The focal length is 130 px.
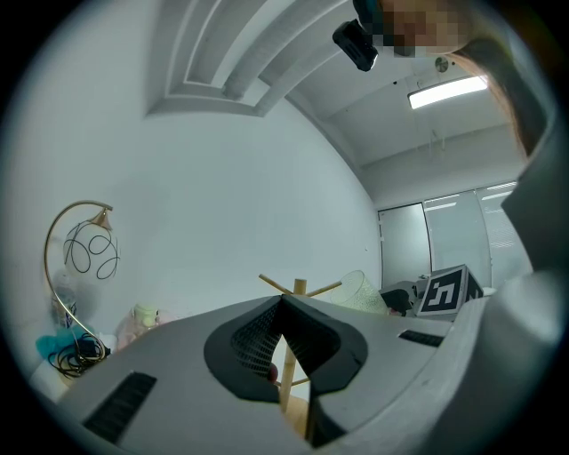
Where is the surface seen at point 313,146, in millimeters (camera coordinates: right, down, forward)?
(262, -739, 1108)

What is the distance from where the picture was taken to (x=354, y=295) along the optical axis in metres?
0.19

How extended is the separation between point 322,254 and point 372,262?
1446 mm

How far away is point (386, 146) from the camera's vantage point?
215.6 cm

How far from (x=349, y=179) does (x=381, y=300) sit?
1.76 metres

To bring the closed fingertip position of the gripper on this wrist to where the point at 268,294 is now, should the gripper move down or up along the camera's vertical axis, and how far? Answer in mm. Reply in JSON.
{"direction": "down", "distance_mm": 268}

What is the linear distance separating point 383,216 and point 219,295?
310.0cm

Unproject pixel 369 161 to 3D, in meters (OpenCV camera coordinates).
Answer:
(1.999, -1.551, 2.683)

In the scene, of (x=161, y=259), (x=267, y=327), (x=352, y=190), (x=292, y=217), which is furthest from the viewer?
(x=352, y=190)

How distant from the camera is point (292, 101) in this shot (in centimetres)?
129.4

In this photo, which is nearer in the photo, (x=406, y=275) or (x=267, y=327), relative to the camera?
(x=267, y=327)

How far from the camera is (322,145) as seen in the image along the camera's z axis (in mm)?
1244

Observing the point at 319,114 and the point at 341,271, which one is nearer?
the point at 341,271

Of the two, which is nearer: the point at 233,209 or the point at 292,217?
the point at 233,209

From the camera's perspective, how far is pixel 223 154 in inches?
21.33

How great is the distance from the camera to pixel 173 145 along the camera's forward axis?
1.295 feet

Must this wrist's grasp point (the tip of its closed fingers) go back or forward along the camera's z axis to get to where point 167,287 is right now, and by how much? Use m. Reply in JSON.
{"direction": "forward", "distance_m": 0.228}

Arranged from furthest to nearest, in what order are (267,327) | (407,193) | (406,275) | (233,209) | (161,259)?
(407,193)
(406,275)
(233,209)
(161,259)
(267,327)

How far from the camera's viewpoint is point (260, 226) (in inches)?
24.62

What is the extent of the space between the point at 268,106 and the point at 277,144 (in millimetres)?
253

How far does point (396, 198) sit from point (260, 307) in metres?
3.25

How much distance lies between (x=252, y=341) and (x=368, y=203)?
2618mm

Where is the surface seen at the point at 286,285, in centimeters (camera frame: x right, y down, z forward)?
(1.0, 31.2, 67.5)

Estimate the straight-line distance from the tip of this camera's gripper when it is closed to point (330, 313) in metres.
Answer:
0.04

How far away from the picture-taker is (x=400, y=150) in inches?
83.57

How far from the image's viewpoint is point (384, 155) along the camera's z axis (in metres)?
2.40

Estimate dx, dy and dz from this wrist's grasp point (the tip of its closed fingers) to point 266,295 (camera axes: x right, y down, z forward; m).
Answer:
(-0.095, 0.270, 0.476)
